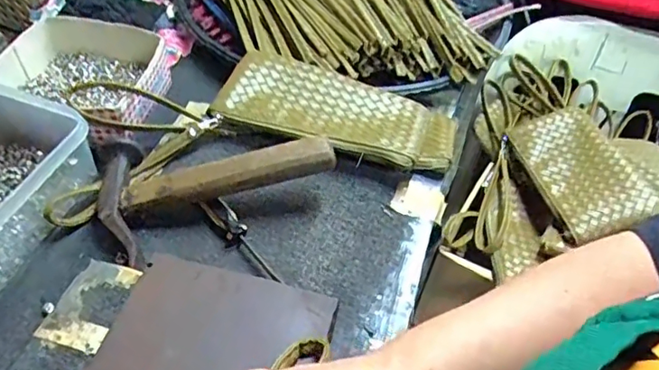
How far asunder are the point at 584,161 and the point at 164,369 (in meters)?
0.553

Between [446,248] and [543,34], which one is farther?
[543,34]

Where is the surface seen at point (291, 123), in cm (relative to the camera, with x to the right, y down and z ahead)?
(-3.7, -6.0, 51.5)

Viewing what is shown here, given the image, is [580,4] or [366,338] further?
[580,4]

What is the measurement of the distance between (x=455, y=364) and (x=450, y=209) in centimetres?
74.8

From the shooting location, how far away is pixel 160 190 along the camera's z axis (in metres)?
0.441

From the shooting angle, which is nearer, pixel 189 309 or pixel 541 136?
pixel 189 309

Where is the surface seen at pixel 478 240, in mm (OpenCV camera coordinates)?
(188, 70, 676)

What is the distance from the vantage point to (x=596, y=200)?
0.620 metres

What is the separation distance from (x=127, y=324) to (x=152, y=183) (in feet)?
0.464

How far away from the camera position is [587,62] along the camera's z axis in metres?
0.828

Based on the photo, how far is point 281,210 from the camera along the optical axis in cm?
47.7

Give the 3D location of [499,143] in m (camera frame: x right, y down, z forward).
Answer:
(0.236, -0.057, 0.740)

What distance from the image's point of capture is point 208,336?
1.123 ft

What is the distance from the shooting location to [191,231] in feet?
1.515

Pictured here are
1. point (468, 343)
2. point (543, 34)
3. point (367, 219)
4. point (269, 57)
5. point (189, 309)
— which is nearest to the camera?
point (468, 343)

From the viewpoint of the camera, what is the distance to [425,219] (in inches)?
18.98

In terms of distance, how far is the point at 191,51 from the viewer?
0.658 meters

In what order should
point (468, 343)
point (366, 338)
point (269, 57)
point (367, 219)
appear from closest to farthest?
point (468, 343) → point (366, 338) → point (367, 219) → point (269, 57)

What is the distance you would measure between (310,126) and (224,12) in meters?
0.235

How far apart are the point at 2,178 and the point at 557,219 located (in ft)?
1.936

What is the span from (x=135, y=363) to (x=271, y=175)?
0.611ft
